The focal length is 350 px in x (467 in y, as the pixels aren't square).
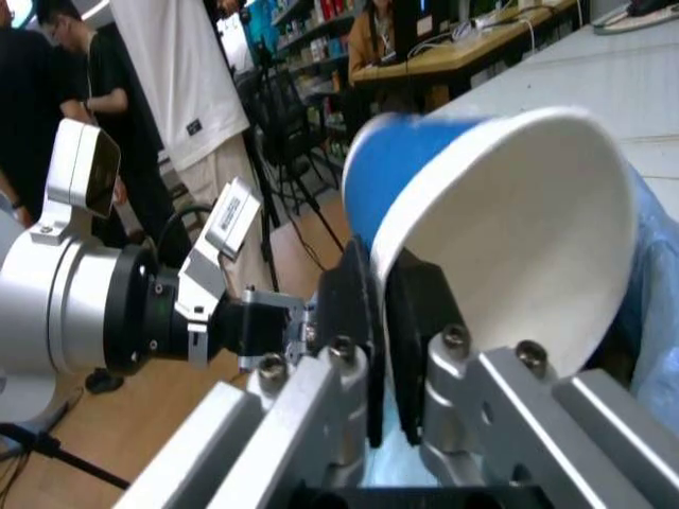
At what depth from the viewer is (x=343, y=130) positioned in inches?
121.12

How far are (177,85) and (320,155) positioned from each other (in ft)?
7.911

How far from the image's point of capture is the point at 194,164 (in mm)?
1235

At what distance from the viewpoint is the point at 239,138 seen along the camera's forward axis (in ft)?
4.206

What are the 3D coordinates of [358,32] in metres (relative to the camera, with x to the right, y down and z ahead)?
(0.147, -1.134, 2.297)

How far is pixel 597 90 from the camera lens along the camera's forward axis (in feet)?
1.851

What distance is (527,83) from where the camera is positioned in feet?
2.391

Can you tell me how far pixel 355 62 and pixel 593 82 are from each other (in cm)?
190.3

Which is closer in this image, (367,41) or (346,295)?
(346,295)

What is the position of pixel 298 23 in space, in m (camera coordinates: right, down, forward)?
(-0.409, -1.913, 3.732)

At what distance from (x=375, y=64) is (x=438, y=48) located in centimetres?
51.5

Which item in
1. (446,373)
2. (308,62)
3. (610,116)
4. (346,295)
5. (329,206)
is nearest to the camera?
(446,373)

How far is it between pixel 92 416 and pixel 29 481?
12.59 inches

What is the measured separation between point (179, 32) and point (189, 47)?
0.044 m

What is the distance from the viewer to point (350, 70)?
2.330 metres

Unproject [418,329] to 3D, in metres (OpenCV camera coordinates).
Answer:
(0.022, 0.015, 0.094)

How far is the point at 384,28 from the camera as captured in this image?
2265 mm

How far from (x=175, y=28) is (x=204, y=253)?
44.97 inches

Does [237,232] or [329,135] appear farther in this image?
[329,135]

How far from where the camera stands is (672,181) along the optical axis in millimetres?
339

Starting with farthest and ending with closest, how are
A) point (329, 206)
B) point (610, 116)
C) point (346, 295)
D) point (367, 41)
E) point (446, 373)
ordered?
1. point (329, 206)
2. point (367, 41)
3. point (610, 116)
4. point (346, 295)
5. point (446, 373)

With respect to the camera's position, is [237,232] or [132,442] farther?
[132,442]

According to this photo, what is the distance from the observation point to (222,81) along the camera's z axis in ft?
3.923
